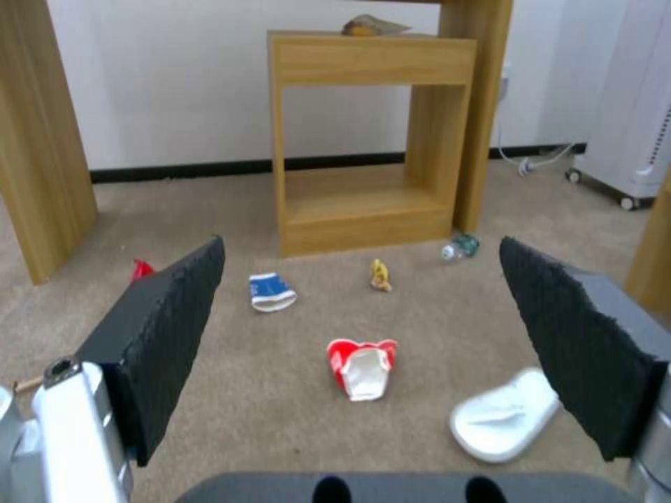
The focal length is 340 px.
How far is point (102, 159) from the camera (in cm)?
143.7
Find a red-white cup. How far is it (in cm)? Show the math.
Location: (362, 365)
Edges: (332, 369), (390, 370)
Size in the image = √((390 − 332)² + (370 − 369)²) = 58 px
Physical size ≈ 11.8 cm
Depth = focal length × physical size / size in the image = 340 × 11.8 / 58 = 69.2 cm
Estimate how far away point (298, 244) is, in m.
1.05
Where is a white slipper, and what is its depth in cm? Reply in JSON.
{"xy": [495, 425], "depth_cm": 60.8}
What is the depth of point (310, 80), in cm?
89.5
